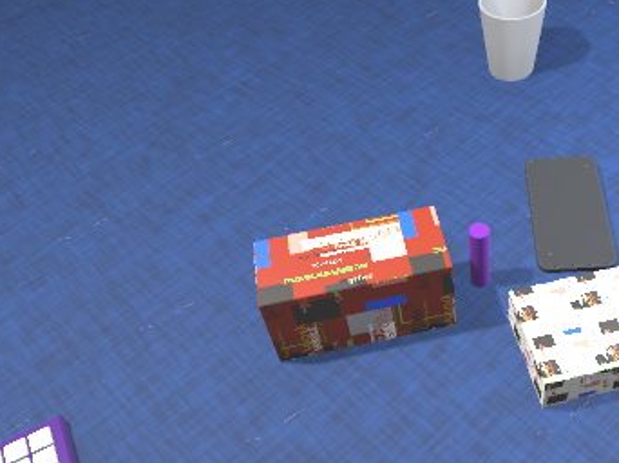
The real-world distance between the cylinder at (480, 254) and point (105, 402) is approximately 13.0 in.
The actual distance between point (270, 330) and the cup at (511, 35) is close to 16.1 in.
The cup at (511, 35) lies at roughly 30.6 in from the camera.
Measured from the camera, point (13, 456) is 23.7 in away.
